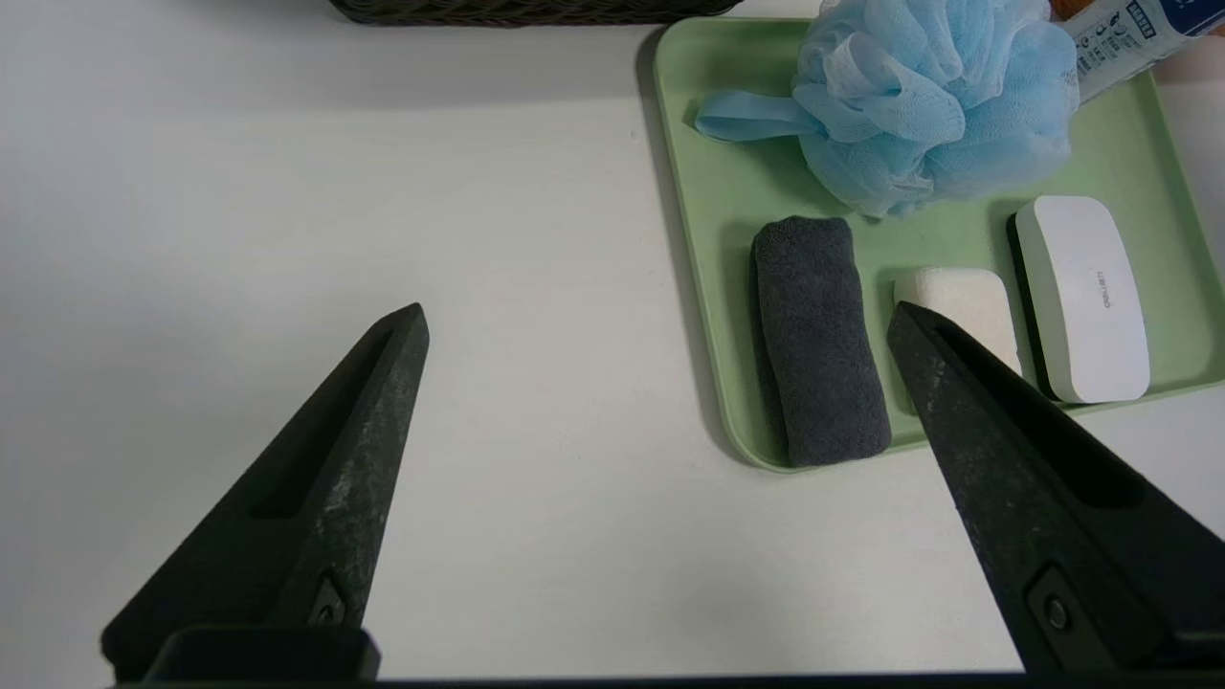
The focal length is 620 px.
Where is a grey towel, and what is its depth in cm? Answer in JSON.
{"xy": [817, 378], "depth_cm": 30.3}
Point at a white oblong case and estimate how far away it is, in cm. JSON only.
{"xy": [1081, 296], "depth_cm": 36.4}
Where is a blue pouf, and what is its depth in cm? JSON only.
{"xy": [938, 95], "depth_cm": 28.0}
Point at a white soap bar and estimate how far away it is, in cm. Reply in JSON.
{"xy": [962, 296], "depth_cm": 34.7}
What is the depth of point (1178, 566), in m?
0.067
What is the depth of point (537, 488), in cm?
30.4
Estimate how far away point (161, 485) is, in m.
0.269
